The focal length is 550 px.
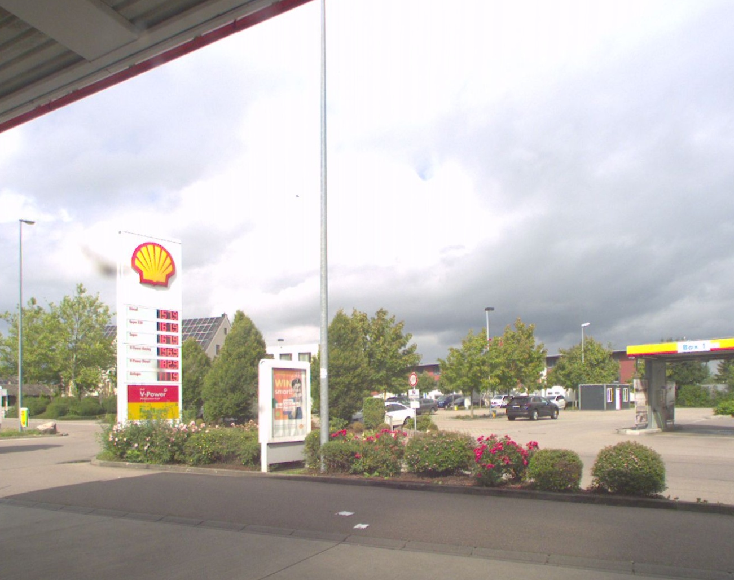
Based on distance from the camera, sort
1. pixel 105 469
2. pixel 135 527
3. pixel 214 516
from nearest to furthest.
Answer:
1. pixel 135 527
2. pixel 214 516
3. pixel 105 469

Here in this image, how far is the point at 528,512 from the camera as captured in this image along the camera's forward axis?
7443 millimetres

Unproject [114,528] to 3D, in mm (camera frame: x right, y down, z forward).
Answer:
(-3330, 3057, 6647)

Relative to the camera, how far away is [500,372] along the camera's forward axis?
126 feet

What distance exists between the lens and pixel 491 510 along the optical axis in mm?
7406

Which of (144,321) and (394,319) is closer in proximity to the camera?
(144,321)

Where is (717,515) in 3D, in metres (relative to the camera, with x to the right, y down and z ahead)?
(4.53, 2.86, 6.79)

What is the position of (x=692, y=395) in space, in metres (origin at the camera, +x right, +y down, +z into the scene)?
(42.03, 13.52, 71.02)

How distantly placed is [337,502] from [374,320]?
2527 cm

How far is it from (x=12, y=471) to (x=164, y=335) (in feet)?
20.0

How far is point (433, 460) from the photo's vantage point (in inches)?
389

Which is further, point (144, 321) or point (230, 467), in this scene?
point (144, 321)

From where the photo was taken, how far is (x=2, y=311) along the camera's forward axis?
6744 centimetres

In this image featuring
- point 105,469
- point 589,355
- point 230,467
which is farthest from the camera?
point 589,355

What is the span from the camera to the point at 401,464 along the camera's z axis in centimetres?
1070

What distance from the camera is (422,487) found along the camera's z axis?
30.8ft

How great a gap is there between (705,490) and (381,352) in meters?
20.4

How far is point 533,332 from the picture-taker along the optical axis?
43.7 m

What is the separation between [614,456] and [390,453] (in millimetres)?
4093

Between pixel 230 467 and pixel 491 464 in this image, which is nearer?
pixel 491 464

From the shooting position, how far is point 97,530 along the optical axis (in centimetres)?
663

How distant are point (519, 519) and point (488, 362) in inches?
1418

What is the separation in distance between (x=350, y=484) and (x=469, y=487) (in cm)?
240
